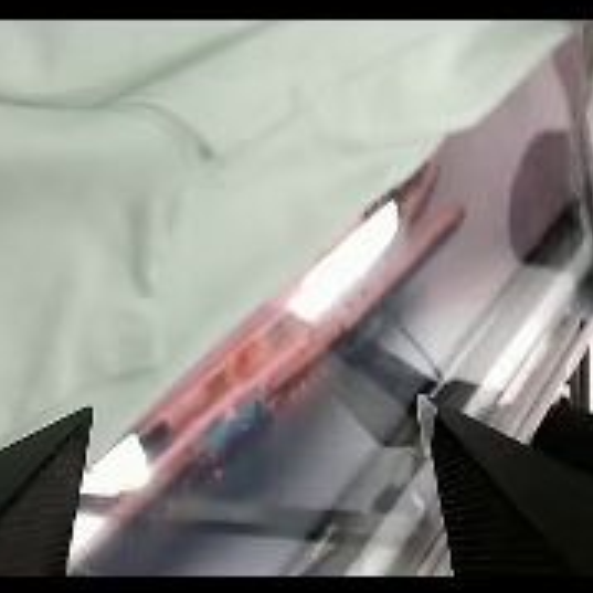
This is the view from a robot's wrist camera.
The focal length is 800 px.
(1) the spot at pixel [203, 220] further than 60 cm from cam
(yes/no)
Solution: no
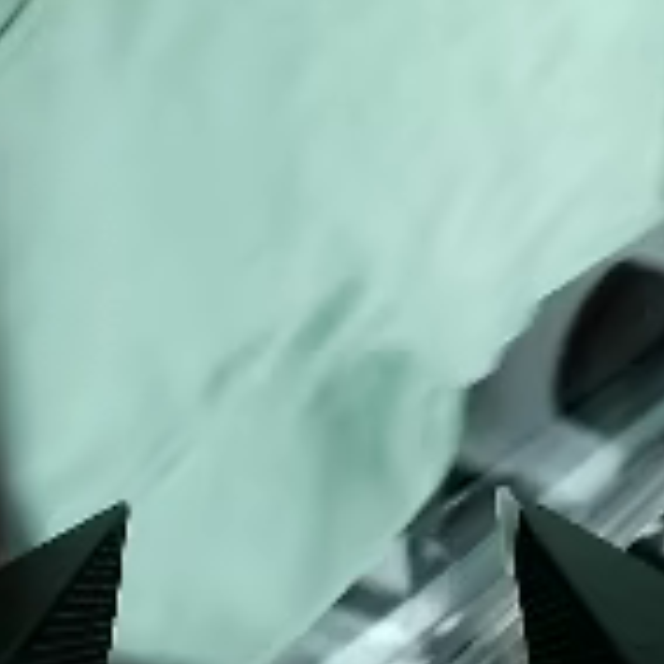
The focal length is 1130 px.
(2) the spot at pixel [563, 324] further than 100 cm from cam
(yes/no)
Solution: no
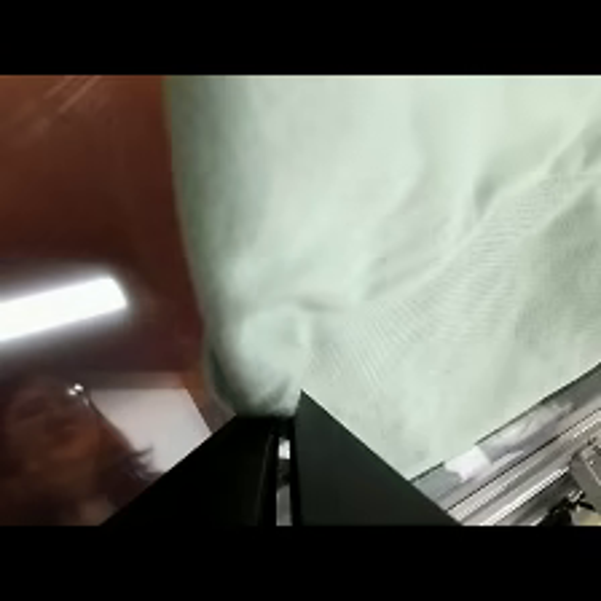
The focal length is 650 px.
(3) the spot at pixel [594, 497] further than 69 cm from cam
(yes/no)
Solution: no
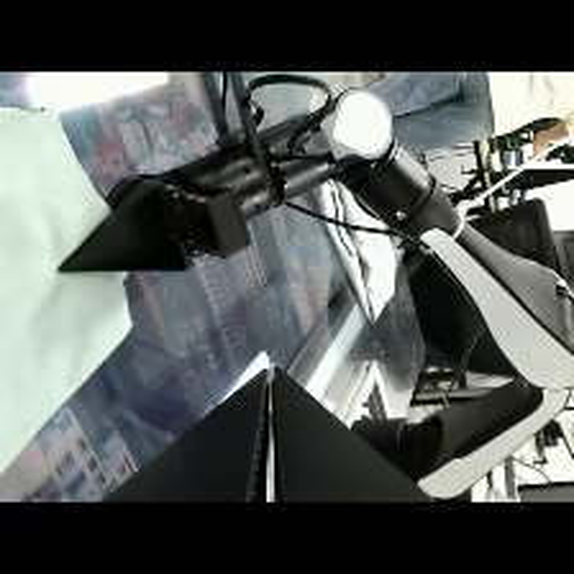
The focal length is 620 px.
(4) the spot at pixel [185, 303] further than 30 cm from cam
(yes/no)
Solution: yes
